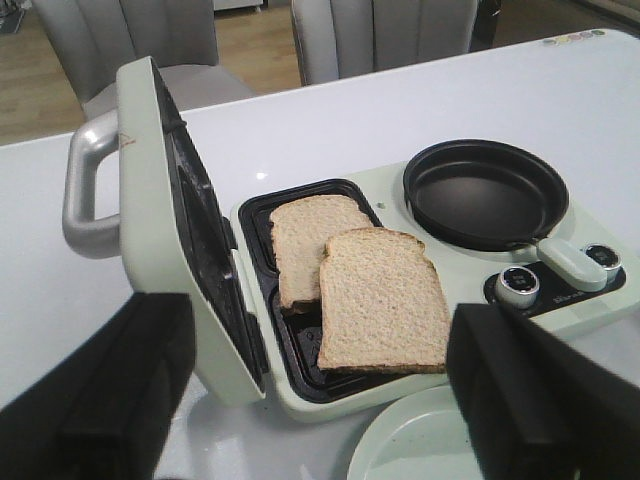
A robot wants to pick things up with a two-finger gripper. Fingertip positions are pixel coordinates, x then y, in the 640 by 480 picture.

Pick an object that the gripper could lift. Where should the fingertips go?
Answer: [[523, 246], [611, 313]]

